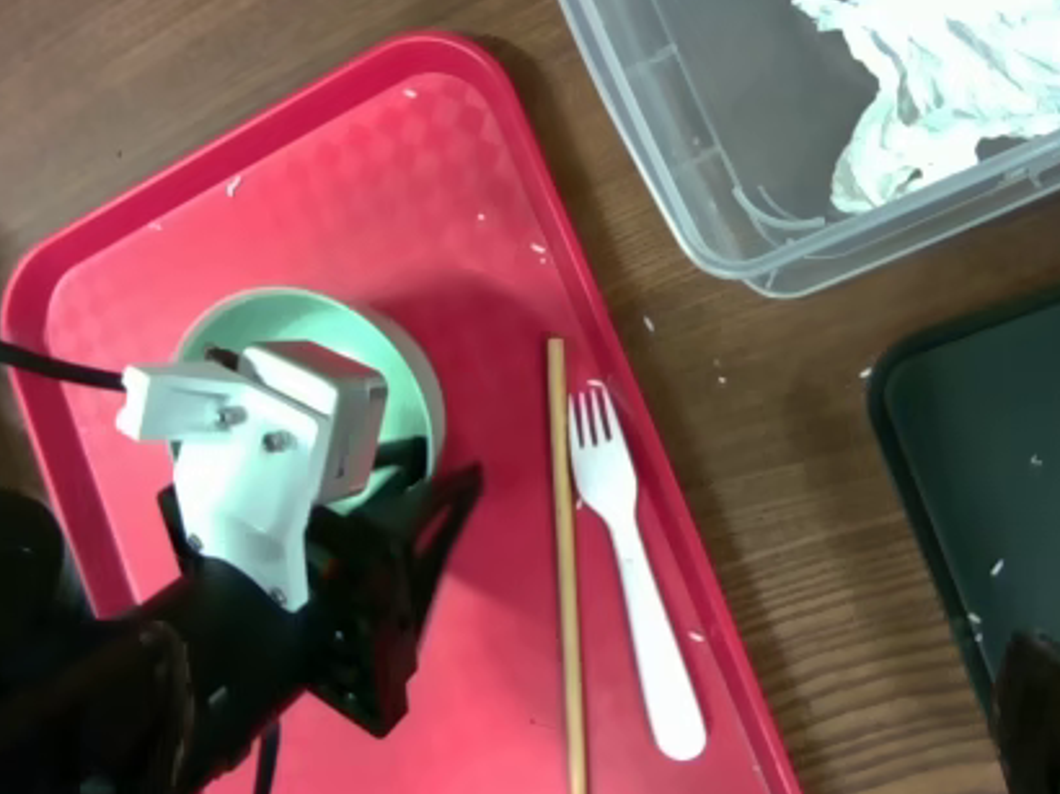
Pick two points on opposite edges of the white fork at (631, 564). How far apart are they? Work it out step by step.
Real span ≈ 16.0 cm
Endpoints: (579, 394), (691, 760)
Apparent span = sqrt((691 - 579)^2 + (760 - 394)^2) = 383 px
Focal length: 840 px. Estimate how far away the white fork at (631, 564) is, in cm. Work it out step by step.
Distance from the camera = focal length * real span / apparent span = 840 * 16.0 / 383 = 35.1 cm
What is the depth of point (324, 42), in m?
0.397
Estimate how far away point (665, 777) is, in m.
0.356
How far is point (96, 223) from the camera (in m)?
0.415
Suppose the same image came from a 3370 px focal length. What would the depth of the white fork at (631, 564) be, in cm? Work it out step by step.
Distance from the camera = focal length * real span / apparent span = 3370 * 16.0 / 383 = 140.8 cm
